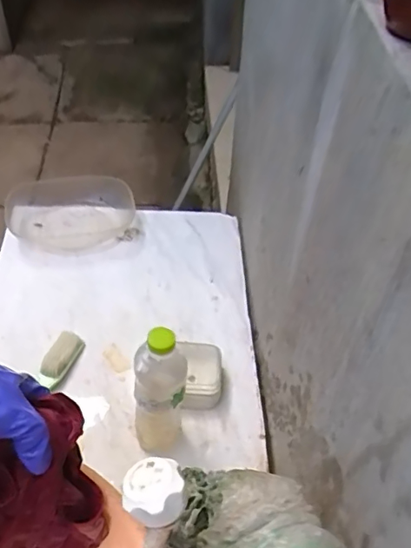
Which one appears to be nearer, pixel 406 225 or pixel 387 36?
pixel 406 225

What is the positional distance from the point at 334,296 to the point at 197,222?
0.65 meters

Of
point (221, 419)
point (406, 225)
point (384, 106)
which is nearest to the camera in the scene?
point (406, 225)

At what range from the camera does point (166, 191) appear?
72.75 inches

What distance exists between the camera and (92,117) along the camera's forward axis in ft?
6.69

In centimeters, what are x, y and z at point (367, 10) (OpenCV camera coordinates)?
(11.5, -18.5, 41.2)

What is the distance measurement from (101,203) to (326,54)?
0.60 meters

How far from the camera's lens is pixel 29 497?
1.281ft

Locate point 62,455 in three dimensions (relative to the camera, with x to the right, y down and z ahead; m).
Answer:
(-0.117, 0.148, 0.411)

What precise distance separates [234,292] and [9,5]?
2142mm

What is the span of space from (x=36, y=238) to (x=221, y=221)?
1.162 feet

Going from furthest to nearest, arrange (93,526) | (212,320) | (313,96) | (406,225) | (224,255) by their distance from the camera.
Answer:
(224,255)
(212,320)
(313,96)
(93,526)
(406,225)

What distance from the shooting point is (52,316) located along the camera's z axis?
87.4cm

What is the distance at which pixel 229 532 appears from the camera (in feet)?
1.06

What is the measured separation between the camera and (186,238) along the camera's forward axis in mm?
1031

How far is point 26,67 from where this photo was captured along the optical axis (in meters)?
2.19

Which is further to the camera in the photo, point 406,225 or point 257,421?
point 257,421

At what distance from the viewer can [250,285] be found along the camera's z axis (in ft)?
2.93

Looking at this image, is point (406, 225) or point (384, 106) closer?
point (406, 225)

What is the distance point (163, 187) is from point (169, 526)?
1.58 m

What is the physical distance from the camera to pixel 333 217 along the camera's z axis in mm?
465

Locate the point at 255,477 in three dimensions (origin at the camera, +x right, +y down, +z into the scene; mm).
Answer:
(34, 139, 350)

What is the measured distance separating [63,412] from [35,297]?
0.50 meters
